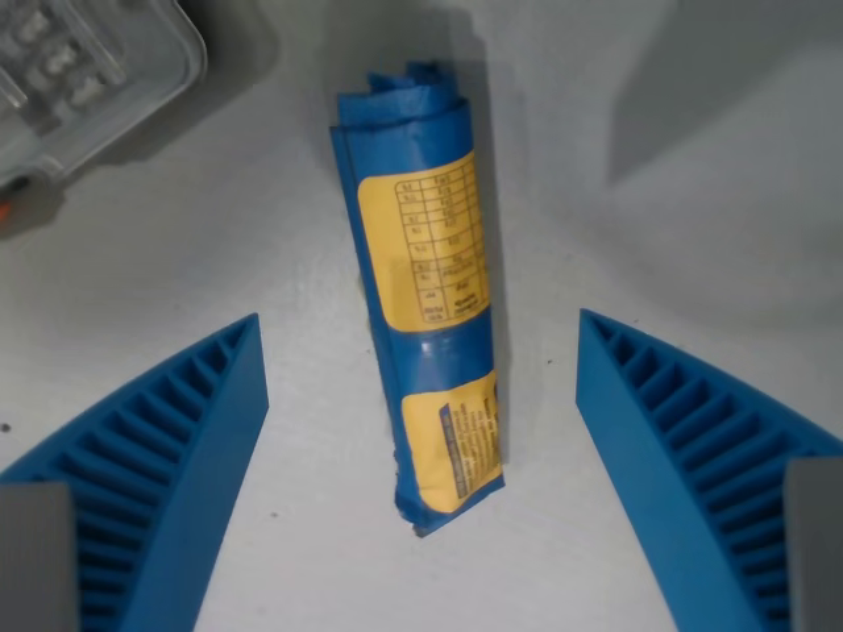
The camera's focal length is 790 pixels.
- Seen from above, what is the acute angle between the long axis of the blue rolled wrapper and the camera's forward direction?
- 5 deg
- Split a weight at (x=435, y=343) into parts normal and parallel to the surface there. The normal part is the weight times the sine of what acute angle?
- 87 deg
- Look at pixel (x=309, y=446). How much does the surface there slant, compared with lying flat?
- 0 deg
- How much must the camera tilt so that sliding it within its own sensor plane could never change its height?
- 25 deg
